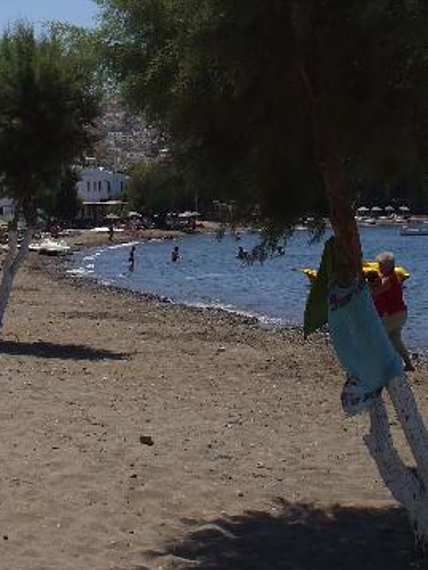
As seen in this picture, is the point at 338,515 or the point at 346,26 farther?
the point at 338,515

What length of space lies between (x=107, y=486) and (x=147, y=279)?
48.8 meters

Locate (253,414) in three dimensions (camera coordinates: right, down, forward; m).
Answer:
(0.44, 1.42, 14.11)

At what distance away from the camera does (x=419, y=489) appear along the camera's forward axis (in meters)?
7.73

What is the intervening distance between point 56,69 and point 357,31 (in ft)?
39.2

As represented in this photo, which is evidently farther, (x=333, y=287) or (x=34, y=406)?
(x=34, y=406)

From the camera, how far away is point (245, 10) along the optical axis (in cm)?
708

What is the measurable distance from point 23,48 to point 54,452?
9723 millimetres

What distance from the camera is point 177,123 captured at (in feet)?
26.6

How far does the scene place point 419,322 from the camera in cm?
3516

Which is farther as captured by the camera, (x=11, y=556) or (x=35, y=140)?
(x=35, y=140)

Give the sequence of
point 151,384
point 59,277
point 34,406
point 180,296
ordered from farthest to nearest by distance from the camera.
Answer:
point 59,277 > point 180,296 > point 151,384 > point 34,406

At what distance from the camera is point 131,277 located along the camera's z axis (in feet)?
195

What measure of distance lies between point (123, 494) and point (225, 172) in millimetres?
2554

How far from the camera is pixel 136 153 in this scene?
31.4 feet

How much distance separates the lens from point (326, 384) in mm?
17974

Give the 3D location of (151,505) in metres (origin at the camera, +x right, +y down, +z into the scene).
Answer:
(-0.44, 1.55, 9.08)

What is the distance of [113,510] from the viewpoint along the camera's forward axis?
8.88 m

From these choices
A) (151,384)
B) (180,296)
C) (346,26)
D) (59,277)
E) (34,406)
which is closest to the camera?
(346,26)

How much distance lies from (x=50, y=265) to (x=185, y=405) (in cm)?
5639

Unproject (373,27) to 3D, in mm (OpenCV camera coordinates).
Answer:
(915, -1473, 7107)

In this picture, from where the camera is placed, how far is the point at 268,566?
775cm

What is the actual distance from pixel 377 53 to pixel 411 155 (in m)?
0.78
